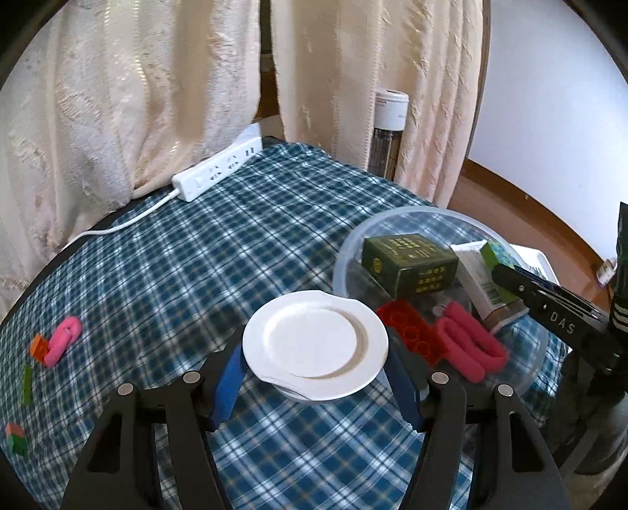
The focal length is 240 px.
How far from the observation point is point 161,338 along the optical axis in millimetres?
187

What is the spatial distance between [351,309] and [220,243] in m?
0.204

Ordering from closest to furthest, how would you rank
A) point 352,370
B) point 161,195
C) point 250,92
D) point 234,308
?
1. point 352,370
2. point 234,308
3. point 250,92
4. point 161,195

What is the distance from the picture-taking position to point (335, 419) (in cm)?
14.8

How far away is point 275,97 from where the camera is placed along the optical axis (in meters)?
0.429

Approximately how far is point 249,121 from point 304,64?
8.23 inches

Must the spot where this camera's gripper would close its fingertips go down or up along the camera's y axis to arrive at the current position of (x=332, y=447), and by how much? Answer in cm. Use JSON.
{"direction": "down", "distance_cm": 9.1}

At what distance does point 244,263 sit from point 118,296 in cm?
16.7

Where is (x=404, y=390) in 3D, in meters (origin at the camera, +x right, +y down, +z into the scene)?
(0.033, 0.046, 0.077)

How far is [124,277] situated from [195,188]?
17.5 centimetres

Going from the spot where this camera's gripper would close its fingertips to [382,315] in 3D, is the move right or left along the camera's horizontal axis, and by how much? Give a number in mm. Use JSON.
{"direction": "right", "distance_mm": 52}

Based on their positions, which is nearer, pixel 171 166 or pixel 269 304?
pixel 269 304

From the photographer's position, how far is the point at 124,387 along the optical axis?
59mm

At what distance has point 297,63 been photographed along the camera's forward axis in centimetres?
38.7

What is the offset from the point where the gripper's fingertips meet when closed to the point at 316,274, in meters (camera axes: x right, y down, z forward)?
(0.001, -0.027, 0.104)

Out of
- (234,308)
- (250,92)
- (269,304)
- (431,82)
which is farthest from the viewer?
(431,82)

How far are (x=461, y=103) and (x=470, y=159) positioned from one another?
137.4 centimetres

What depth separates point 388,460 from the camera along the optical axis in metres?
0.124

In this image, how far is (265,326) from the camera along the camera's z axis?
105 mm

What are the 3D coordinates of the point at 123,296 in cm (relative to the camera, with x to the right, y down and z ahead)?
(-22.4, 3.6, 21.6)

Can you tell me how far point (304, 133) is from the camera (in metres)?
0.512

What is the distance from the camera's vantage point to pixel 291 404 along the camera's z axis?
0.511 ft

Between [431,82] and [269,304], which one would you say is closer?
[269,304]

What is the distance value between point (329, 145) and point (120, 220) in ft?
1.549

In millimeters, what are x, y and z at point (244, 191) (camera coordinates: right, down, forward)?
(-106, -112, 342)

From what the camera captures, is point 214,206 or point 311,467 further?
point 214,206

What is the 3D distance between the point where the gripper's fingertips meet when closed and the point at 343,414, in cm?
7.8
